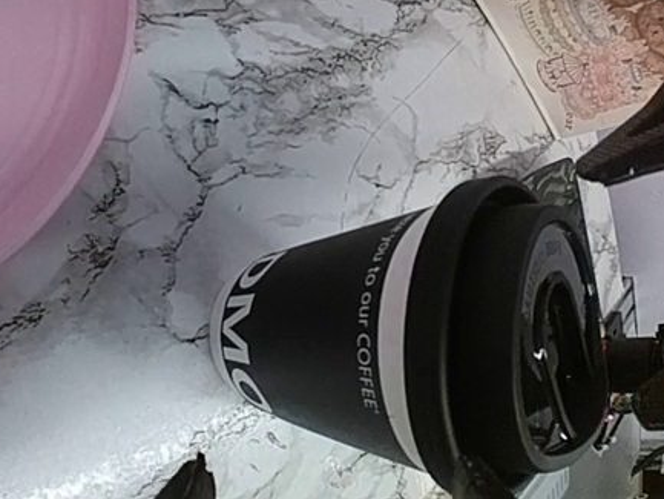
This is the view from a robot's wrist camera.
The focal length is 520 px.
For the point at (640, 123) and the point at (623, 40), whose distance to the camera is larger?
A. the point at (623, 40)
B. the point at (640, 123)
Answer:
A
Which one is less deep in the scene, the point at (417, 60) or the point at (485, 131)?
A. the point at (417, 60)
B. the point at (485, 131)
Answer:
A
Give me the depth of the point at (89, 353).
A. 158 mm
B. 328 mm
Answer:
A
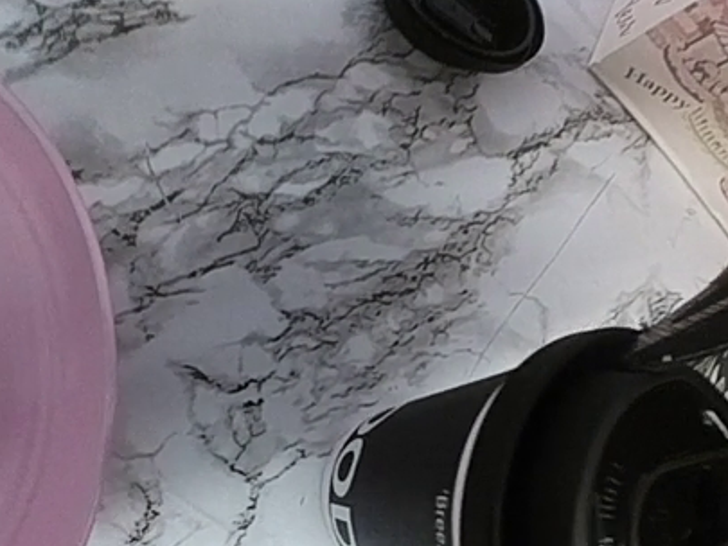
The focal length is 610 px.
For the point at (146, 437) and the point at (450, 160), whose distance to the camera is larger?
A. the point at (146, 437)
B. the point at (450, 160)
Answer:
B
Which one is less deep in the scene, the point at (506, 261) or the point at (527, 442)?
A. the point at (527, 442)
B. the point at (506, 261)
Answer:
A
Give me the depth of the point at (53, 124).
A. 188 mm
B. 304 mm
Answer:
A
